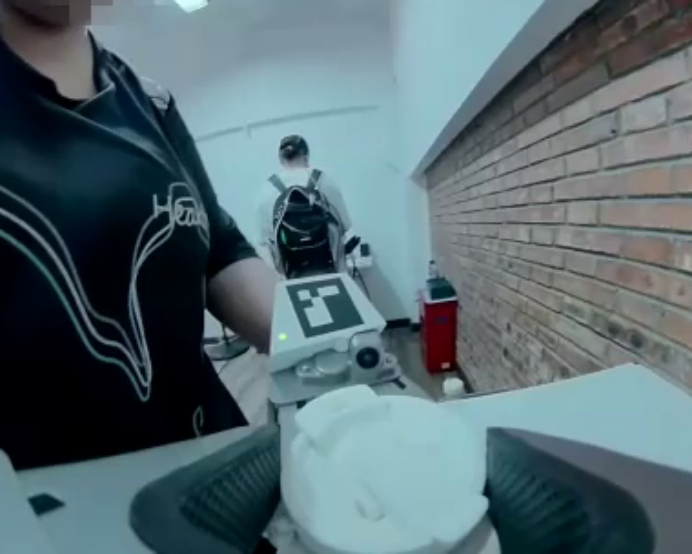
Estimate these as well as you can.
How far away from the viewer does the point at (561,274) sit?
57.1 cm
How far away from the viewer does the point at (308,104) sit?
224.1 cm
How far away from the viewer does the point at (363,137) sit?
225.0 cm
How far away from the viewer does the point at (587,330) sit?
47.7 cm
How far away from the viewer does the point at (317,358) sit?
19.2 cm
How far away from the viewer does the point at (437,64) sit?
94.9 cm
